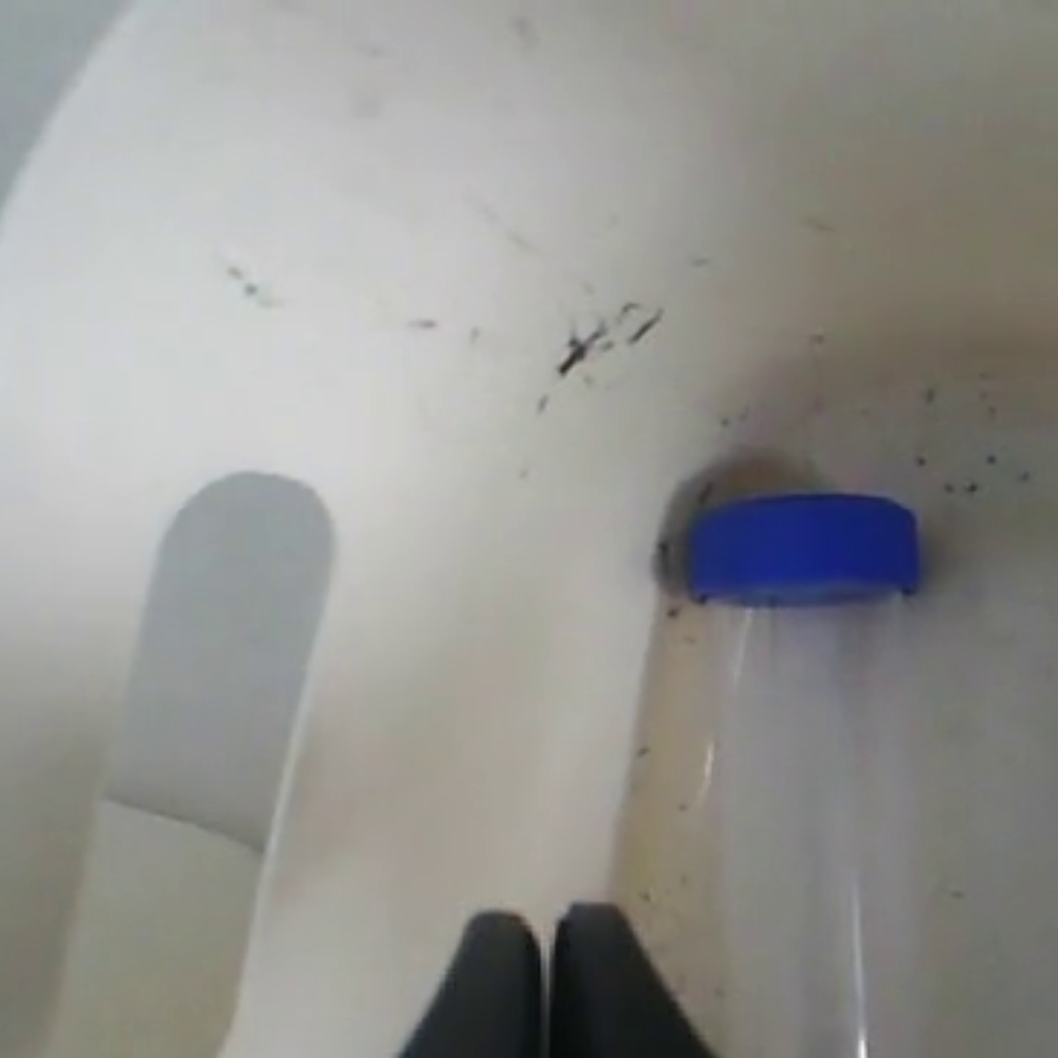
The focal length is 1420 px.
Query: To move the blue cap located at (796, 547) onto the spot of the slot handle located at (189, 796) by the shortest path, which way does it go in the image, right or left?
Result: left
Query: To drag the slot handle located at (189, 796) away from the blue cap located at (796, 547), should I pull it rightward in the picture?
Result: no
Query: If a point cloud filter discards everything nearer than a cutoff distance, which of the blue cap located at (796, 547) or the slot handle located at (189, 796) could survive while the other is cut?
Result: the slot handle
